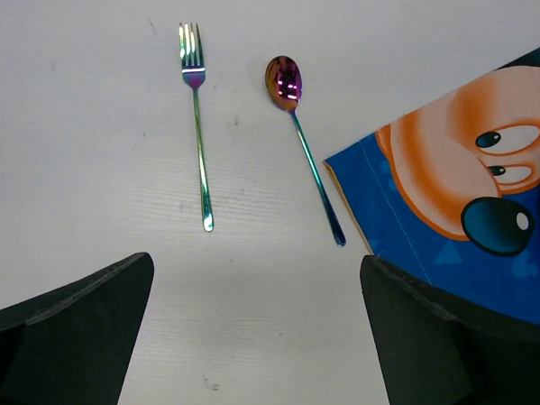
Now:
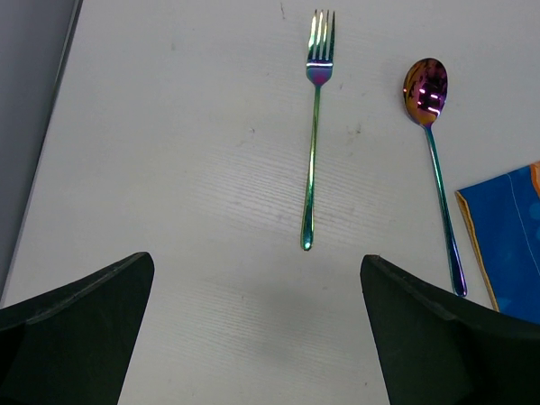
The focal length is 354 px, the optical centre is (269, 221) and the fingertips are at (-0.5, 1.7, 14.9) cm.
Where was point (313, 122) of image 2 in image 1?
[195, 121]
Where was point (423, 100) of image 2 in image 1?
[283, 90]
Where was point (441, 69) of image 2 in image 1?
[291, 63]
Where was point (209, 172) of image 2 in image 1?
[109, 177]
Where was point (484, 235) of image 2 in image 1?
[350, 193]
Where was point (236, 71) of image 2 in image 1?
[119, 83]
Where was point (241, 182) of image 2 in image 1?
[140, 182]
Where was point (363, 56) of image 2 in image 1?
[229, 59]
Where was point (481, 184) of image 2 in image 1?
[341, 152]
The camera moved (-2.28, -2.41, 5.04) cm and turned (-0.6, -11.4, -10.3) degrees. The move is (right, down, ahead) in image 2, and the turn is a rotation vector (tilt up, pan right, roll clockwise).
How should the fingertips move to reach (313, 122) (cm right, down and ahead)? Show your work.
Match in image 1: (195, 121)
Lens distortion: small
Without the rotation = (195, 121) rotated by (0.6, 11.4, 10.3) degrees = (285, 113)
Shift in x = 285 - 313 = -28 px
Pixels from centre = 285 - 269 = 16 px
Depth = (focal length * move right - pixels from centre * move ahead) / shift = (354 * (-2.28) - 16 * 5.04) / (-28) = (-807.12 - 80.64) / (-28) = -887.76 / (-28) = 31.7 cm
Right of the camera = (x - centre x) * depth / focal length = (313 - 269) * 31.7 / 354 = 3.9 cm
Down from the camera = (y - centre y) * depth / focal length = (122 - 221) * 31.7 / 354 = -8.9 cm
From the fingertips = (right, down, depth) - fingertips = (3.9, -8.9, 31.7) - (-0.5, 1.7, 14.9) = (4.4, -10.6, 16.8) cm
Between the fingers? no
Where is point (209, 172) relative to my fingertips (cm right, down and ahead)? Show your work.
Match in image 1: (109, 177)
Lens distortion: small
Without the rotation = (109, 177) rotated by (0.6, 11.4, 10.3) degrees = (197, 156)
Shift in y = 156 - 172 = -16 px
Pixels from centre = 156 - 221 = -65 px
Depth = (focal length * move down - pixels from centre * move ahead) / shift = (354 * (-2.41) - (-65) * 5.04) / (-16) = (-853.14 - (-327.6)) / (-16) = -525.54 / (-16) = 32.8 cm
Right of the camera = (x - centre x) * depth / focal length = (209 - 269) * 32.8 / 354 = -5.6 cm
Down from the camera = (y - centre y) * depth / focal length = (172 - 221) * 32.8 / 354 = -4.5 cm
From the fingertips = (right, down, depth) - fingertips = (-5.6, -4.5, 32.8) - (-0.5, 1.7, 14.9) = (-5.1, -6.2, 17.9) cm
Between the fingers? no
